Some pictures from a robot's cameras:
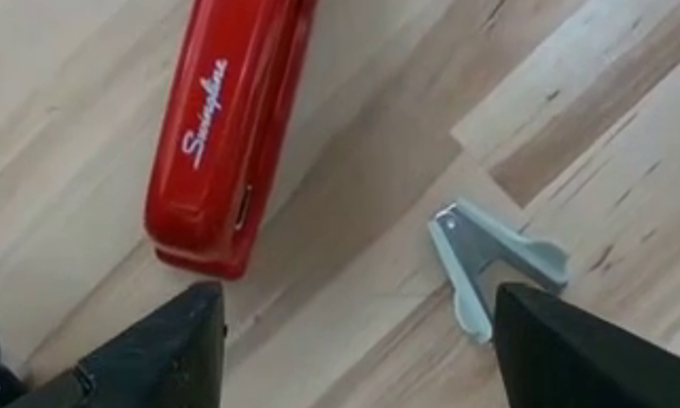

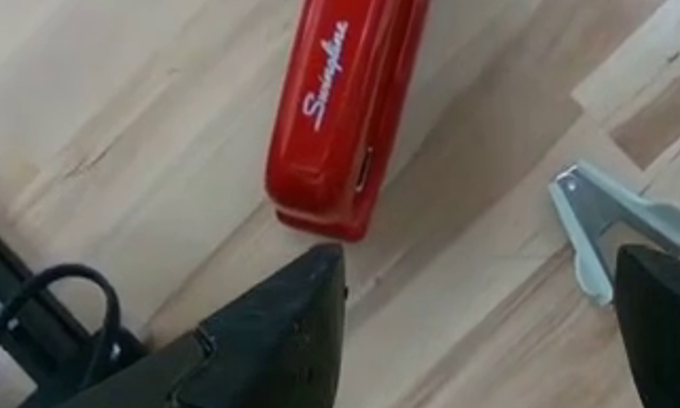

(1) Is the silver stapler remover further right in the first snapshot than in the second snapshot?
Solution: no
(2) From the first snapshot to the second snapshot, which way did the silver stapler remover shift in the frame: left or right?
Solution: right
